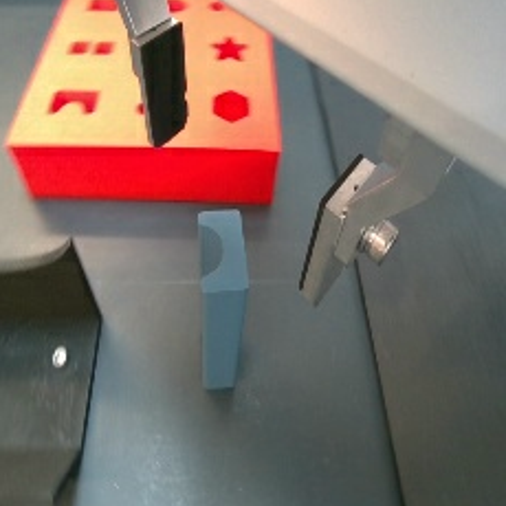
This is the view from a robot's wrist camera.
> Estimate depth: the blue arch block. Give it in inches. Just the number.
6.9
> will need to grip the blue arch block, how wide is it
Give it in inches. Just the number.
0.8
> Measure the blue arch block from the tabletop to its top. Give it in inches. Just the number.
3.9
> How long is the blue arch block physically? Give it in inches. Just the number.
4.0
